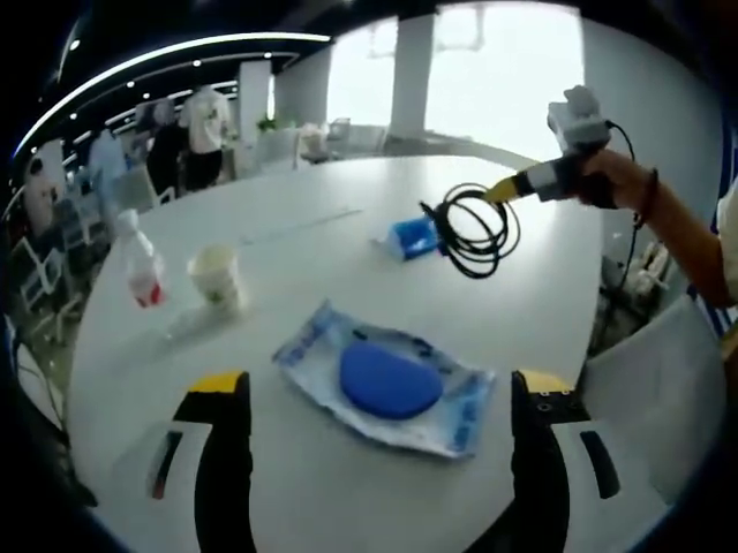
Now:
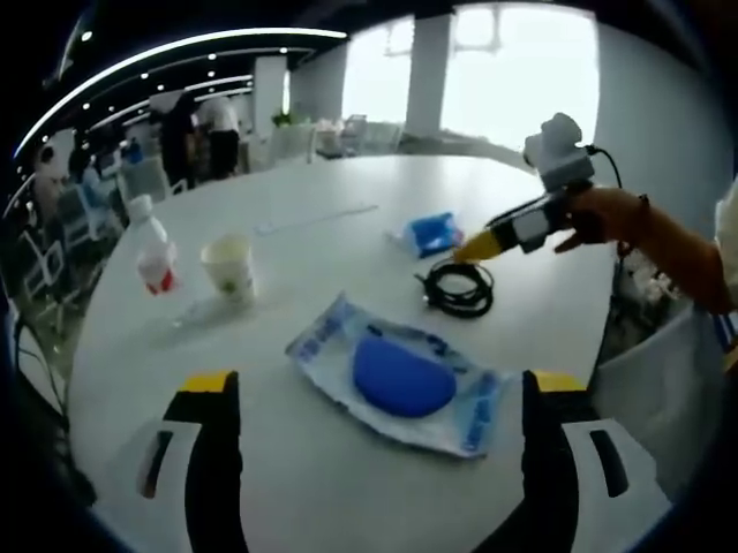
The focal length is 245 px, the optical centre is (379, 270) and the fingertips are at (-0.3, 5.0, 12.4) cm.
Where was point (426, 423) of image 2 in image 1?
[412, 425]
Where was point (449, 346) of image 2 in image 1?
[434, 347]
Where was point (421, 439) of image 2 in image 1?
[407, 441]
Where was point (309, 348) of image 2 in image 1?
[296, 354]
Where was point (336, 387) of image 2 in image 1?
[322, 392]
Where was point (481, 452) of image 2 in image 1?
[469, 452]
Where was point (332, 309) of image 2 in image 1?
[317, 315]
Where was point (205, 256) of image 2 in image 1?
[192, 268]
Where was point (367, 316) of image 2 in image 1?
[352, 321]
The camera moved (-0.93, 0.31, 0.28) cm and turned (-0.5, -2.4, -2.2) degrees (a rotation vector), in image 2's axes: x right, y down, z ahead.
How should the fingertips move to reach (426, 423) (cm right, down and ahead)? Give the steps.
Same point in image 1: (412, 425)
Lens distortion: too large to triangulate
Estimated depth ≈ 18.2 cm
Right of the camera ≈ 4.1 cm
Down from the camera ≈ 13.4 cm
Offset = (right, down, depth) - fingertips = (4.1, 13.4, 18.2) - (-0.3, 5.0, 12.4) = (4.4, 8.4, 5.8) cm
Between the fingers? no
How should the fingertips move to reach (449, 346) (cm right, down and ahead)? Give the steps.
Same point in image 1: (434, 347)
Lens distortion: small
Corrected for the turn = (434, 347) rotated by (0.5, 2.4, 2.2) degrees = (442, 348)
Parallax in x = 442 - 449 = -7 px, too small to triangulate
Estimated depth ≈ 25.5 cm
Right of the camera ≈ 7.8 cm
Down from the camera ≈ 8.4 cm
Offset = (right, down, depth) - fingertips = (7.8, 8.4, 25.5) - (-0.3, 5.0, 12.4) = (8.1, 3.4, 13.1) cm
Between the fingers? no
